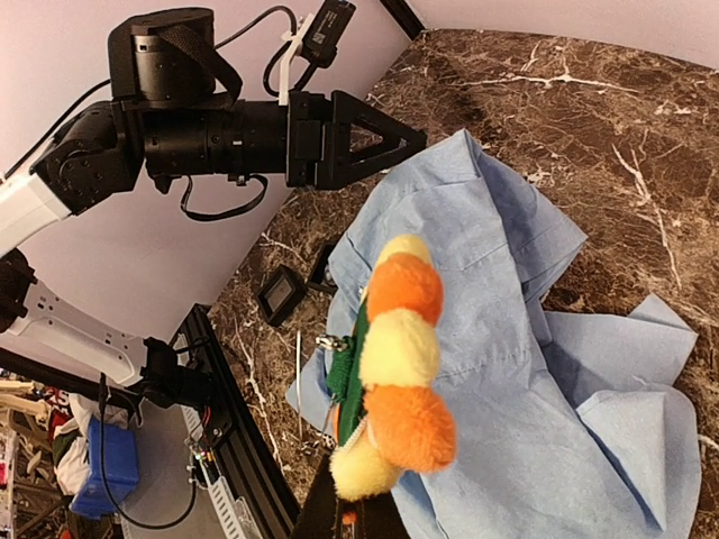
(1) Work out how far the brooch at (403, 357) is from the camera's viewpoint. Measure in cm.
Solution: The depth is 6.4cm.
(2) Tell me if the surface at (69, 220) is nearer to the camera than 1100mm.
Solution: yes
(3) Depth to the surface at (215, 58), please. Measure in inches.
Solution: 8.2in.
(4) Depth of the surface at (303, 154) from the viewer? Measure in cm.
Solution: The depth is 24.1cm.
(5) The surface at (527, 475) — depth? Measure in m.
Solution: Depth: 0.197m.
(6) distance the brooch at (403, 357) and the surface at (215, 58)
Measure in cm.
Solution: Around 22.7cm.
